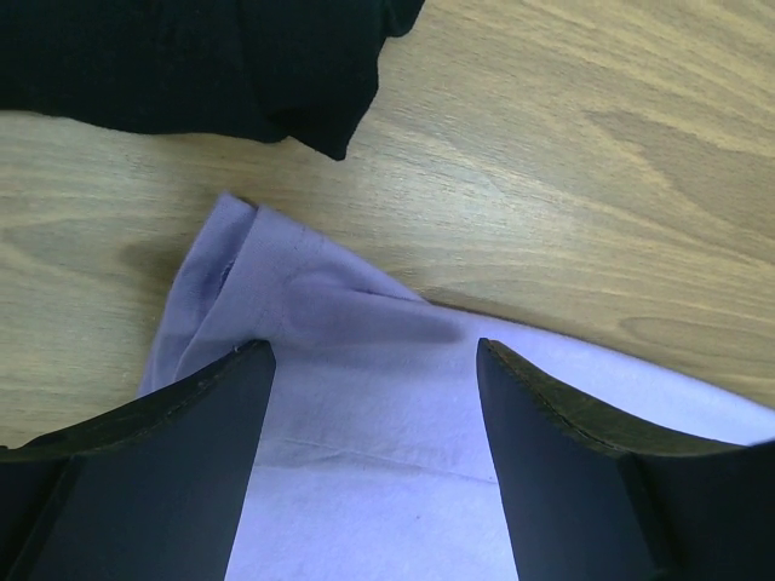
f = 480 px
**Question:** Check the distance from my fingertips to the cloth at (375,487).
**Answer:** about 0.071 m

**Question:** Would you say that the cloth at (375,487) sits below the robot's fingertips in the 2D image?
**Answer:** yes

